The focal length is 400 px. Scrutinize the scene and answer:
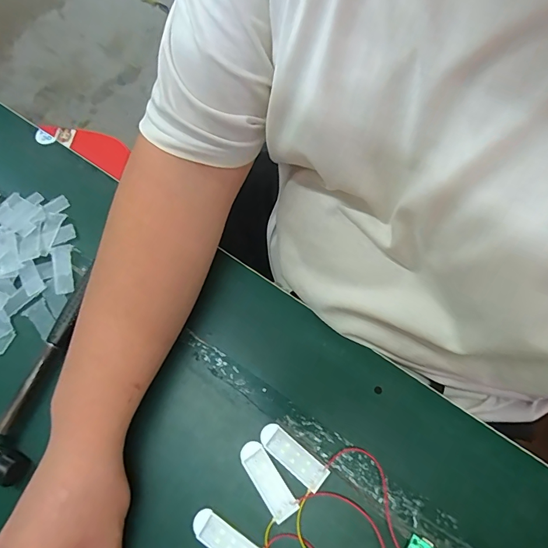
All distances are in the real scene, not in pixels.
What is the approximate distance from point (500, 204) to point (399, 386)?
0.188 m

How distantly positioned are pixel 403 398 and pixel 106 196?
0.354m

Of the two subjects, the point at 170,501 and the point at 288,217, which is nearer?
the point at 170,501

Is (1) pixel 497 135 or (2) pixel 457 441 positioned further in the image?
(2) pixel 457 441

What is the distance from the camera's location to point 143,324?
0.298 m

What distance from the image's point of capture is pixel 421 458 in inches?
12.08

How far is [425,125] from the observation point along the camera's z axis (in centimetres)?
20.6

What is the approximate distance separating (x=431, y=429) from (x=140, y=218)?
0.916ft

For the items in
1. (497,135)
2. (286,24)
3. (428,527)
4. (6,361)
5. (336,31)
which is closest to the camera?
(497,135)

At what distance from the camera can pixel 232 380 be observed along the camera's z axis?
0.338 metres

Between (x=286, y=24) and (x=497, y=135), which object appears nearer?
(x=497, y=135)

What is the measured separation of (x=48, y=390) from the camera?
0.340m

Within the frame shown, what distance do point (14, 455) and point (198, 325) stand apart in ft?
0.555

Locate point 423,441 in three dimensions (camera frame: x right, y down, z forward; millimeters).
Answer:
(117, 131, 311)

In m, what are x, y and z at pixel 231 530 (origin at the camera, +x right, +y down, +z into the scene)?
(-0.031, 0.188, 0.291)

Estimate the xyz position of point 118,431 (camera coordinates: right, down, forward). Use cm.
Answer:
(-11.1, 11.2, 28.4)

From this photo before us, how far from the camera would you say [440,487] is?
11.76 inches

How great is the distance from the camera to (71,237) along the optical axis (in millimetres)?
402

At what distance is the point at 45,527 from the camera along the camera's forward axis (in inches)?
9.68

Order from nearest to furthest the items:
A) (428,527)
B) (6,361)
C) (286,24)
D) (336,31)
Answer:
(336,31), (286,24), (428,527), (6,361)

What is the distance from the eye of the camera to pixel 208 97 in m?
0.286

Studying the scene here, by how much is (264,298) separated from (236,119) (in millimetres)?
152

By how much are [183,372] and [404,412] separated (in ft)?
0.608
